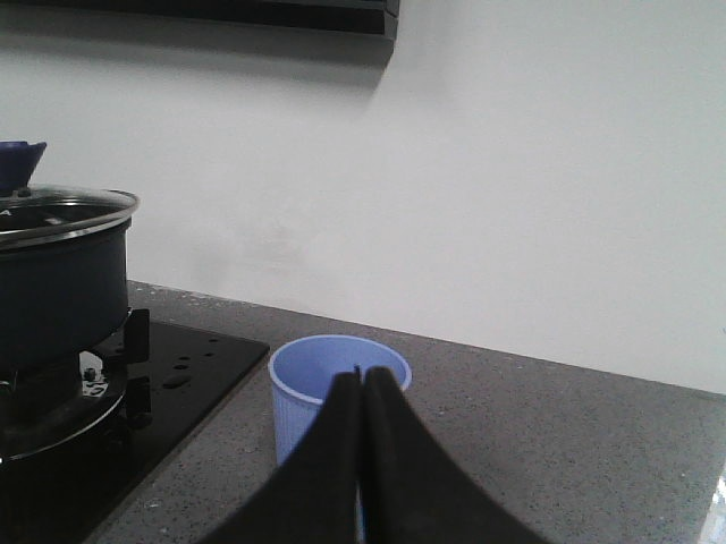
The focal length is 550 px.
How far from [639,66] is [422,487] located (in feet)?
1.684

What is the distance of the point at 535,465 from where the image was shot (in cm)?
42.4

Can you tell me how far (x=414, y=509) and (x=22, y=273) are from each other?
345 mm

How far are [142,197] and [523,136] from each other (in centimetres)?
42.9

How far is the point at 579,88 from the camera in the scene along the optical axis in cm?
50.3

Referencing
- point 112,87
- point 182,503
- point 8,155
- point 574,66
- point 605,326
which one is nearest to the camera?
point 182,503

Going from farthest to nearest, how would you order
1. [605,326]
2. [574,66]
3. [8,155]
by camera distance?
[605,326]
[574,66]
[8,155]

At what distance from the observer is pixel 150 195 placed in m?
0.646

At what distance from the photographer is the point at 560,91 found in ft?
1.662

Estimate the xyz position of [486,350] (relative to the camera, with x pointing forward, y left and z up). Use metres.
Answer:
(0.598, -0.128, -0.097)

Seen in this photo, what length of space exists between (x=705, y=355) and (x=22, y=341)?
1.905 ft

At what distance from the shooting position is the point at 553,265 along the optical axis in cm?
55.6

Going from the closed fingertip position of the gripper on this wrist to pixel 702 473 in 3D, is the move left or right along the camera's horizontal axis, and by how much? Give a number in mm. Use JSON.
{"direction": "right", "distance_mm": 260}

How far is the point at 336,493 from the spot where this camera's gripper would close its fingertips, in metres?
0.047

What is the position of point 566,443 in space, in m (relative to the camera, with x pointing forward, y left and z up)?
(0.454, -0.162, -0.149)

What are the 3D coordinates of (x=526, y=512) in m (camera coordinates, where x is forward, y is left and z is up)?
(0.375, -0.107, -0.169)

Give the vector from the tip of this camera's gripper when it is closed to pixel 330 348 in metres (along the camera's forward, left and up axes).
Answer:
(0.241, 0.024, -0.025)

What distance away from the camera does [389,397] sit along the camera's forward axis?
0.323ft

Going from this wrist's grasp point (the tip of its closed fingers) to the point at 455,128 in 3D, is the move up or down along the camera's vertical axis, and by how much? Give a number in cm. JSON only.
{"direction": "up", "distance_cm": 15.9}

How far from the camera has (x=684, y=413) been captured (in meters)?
0.517

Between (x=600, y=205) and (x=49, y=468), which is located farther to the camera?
(x=600, y=205)

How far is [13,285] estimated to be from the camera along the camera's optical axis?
0.336 metres

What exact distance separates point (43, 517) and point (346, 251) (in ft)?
1.191

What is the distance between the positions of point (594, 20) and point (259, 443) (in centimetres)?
44.8

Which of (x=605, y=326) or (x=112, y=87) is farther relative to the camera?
(x=112, y=87)

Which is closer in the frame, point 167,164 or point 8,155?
point 8,155

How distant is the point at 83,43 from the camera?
612mm
